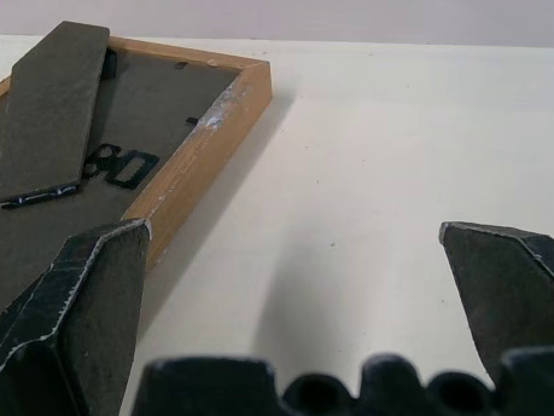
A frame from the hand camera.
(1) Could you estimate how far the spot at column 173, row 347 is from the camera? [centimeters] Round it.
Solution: 14cm.
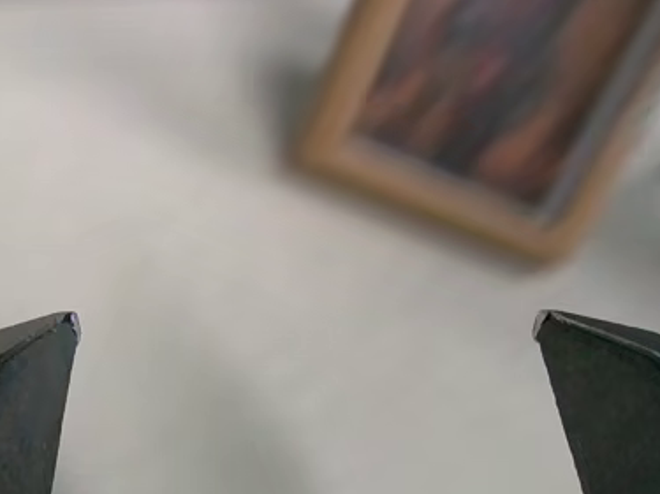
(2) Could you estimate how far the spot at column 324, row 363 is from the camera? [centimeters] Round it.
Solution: 19cm.
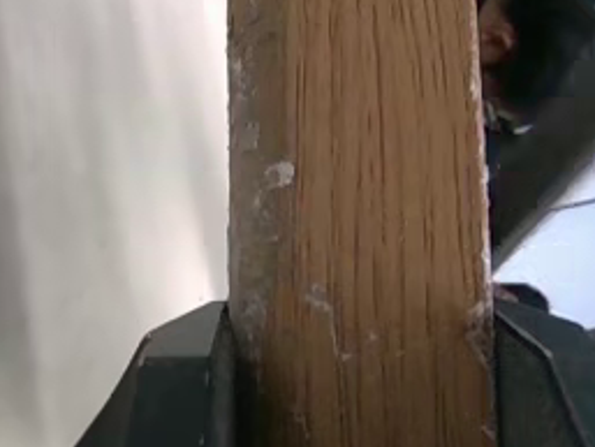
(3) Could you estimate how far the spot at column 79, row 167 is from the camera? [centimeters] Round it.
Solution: 29cm.
